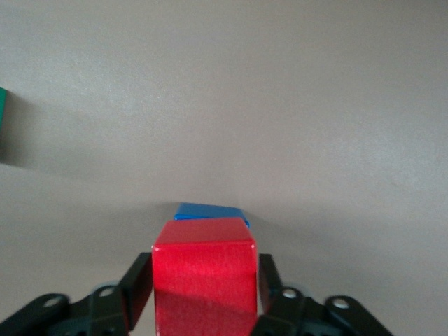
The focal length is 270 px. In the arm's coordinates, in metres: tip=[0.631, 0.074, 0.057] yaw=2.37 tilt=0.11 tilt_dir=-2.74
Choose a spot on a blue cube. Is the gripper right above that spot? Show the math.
Blue cube: pixel (210, 210)
Going straight down, the gripper lands at: (207, 267)
Gap right in the picture ≈ 0.002 m
Gap up in the picture ≈ 0.027 m
Picture right, in the arm's axes = (cos(yaw), sin(yaw)) = (cos(2.37), sin(2.37)) = (-0.717, 0.697)
Picture up, in the arm's axes = (-sin(yaw), cos(yaw)) = (-0.697, -0.717)
Move = gap right × picture right + gap up × picture up = 0.002 × (-0.717, 0.697) + 0.027 × (-0.697, -0.717) = (-0.020, -0.018) m
Target = tip + move = (0.631, 0.074) + (-0.020, -0.018) = (0.611, 0.056) m
Distance to move = √((-0.020)² + (-0.018)²) = 0.027 m
Lined up (within 0.02 m)? 0.027 ≥ 0.02, so no
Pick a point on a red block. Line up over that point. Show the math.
Red block: pixel (204, 273)
Going straight down, the gripper lands at: (207, 267)
Gap right in the picture ≈ -0.001 m
Gap up in the picture ≈ 0.010 m, after correcting for the viewing angle (in raw pixels, the point is below the landing spot)
Picture right, in the arm's axes = (cos(yaw), sin(yaw)) = (cos(2.37), sin(2.37)) = (-0.717, 0.697)
Picture up, in the arm's axes = (-sin(yaw), cos(yaw)) = (-0.697, -0.717)
Move = gap right × picture right + gap up × picture up = -0.001 × (-0.717, 0.697) + 0.010 × (-0.697, -0.717) = (-0.006, -0.008) m
Target = tip + move = (0.631, 0.074) + (-0.006, -0.008) = (0.625, 0.066) m
Distance to move = √((-0.006)² + (-0.008)²) = 0.010 m
Already lined up (within 0.02 m)? 0.010 < 0.02, so yes
